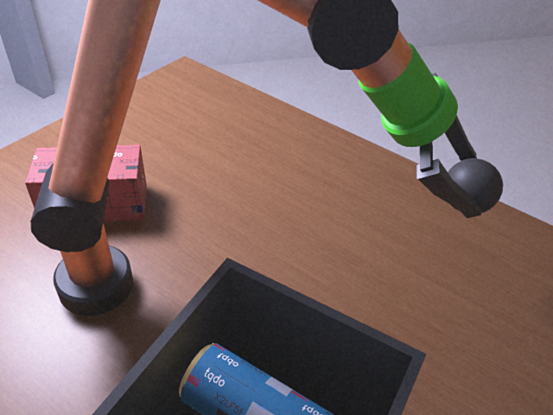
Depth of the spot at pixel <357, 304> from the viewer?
68.9 cm.

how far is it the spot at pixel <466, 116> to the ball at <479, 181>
201.1 cm.

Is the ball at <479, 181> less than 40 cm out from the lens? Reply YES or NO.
NO.

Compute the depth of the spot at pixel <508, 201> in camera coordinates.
204.9 cm.

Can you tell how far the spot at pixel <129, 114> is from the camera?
96.9 cm.

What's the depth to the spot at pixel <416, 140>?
52.4 cm.

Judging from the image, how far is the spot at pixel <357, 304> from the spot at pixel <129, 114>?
55.1 cm.

